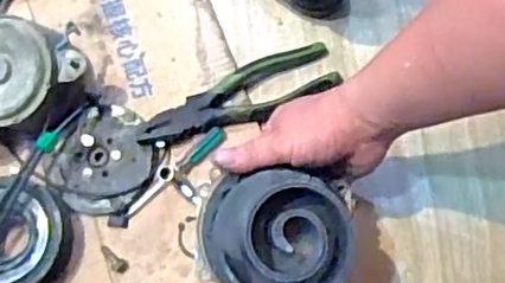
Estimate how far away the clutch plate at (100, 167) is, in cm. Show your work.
Edges: (142, 120), (72, 210)
Real size ≈ 10.7 cm
Size in the image = sqrt((142 - 72)^2 + (210 - 120)^2) = 114 px
Focal length ≈ 680 px
Distance from the camera = focal length * real size / size in the image = 680 * 10.7 / 114 = 63.8 cm
